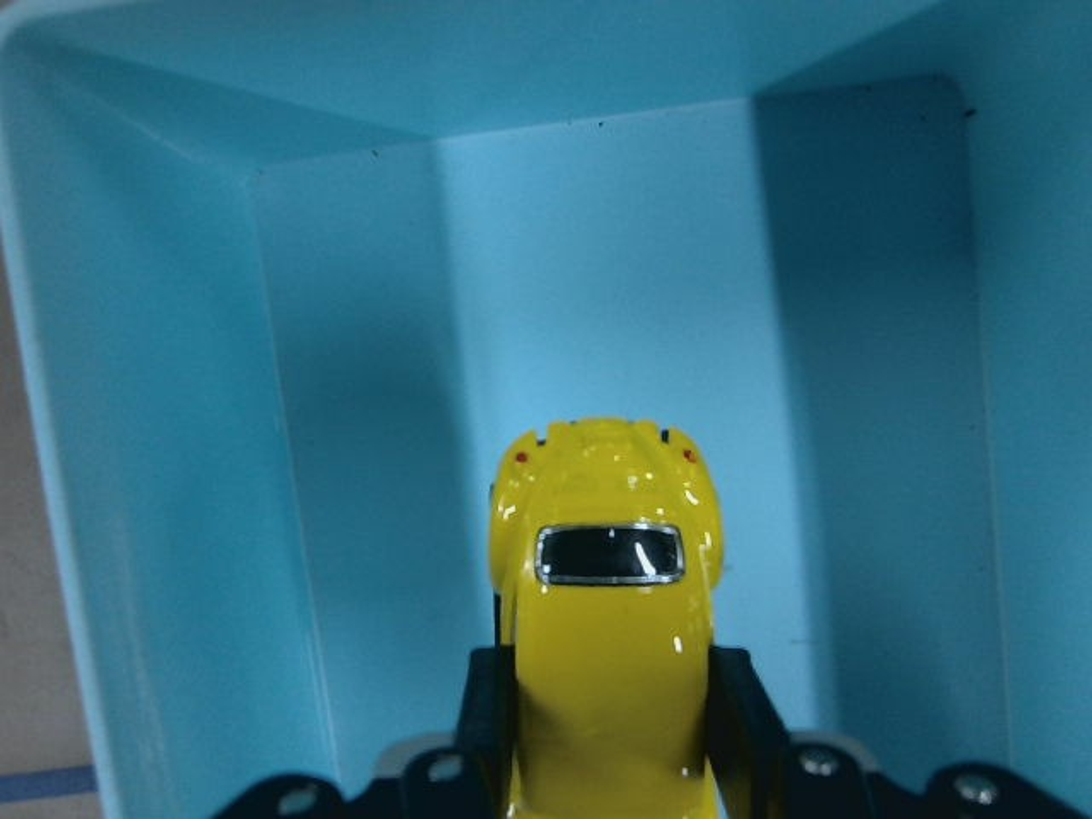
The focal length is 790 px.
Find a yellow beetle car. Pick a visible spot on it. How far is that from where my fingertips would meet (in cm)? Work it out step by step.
Where the fingertips would meet: at (609, 700), depth ≈ 16.0 cm
Yellow beetle car: at (604, 528), depth ≈ 14.5 cm
Forward = object depth - fingertip depth = 14.5 - 16.0 = -1.5 cm
Right of the fingertips ≈ -0.2 cm
Down from the fingertips ≈ -3.7 cm
Total distance = √(forward² + right² + down²) = √((-1.5)² + (-0.2)² + (-3.7)²) = 4.0 cm
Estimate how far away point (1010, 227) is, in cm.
22.1
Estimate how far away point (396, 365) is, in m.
0.25
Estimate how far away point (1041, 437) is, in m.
0.22
